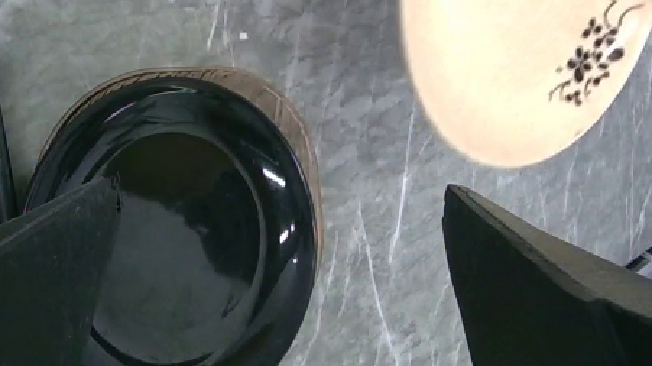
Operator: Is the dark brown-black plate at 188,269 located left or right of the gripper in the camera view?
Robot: Left.
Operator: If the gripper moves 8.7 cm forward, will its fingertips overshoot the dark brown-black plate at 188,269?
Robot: Yep.
